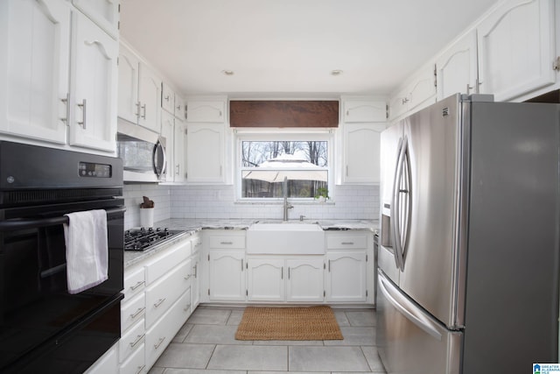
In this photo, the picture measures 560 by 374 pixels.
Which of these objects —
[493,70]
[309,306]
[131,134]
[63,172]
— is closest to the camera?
[63,172]

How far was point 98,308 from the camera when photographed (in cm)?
120

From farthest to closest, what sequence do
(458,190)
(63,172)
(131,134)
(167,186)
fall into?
(167,186)
(131,134)
(458,190)
(63,172)

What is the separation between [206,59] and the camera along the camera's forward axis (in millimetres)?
2248

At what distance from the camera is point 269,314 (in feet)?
8.84

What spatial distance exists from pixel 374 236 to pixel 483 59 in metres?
1.69

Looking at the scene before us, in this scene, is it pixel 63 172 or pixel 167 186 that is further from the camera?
pixel 167 186

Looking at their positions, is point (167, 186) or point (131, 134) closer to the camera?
point (131, 134)

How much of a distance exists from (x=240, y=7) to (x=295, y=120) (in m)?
1.65

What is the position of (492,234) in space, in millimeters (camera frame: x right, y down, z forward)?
(916, 204, 1186)

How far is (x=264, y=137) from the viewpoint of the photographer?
11.7 feet

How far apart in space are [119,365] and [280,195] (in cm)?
243

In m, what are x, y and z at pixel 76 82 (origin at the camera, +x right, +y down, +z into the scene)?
(-0.81, -0.42, 1.09)

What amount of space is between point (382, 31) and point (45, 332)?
2320 millimetres

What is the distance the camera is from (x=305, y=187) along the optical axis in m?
3.54

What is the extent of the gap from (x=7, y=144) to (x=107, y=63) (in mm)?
684

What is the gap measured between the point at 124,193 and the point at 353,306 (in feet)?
8.15

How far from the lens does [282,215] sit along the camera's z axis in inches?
134

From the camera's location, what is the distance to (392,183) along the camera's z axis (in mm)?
1694

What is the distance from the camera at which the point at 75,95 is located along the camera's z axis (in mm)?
1095

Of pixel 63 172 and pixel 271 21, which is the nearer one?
pixel 63 172

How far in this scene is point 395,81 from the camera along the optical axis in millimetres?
2688

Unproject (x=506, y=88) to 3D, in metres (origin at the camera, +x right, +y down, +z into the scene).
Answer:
(1.20, -0.52, 1.45)
